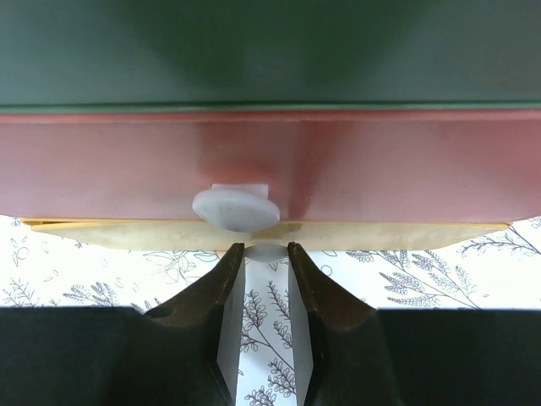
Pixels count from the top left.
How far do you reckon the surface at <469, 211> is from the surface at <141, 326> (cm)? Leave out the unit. 12.7
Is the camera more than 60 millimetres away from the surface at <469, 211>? Yes
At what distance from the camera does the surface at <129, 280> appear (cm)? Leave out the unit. 19.3
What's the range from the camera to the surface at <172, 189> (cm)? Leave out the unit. 10.9
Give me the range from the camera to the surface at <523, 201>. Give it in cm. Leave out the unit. 11.1
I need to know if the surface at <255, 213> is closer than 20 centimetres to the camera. Yes
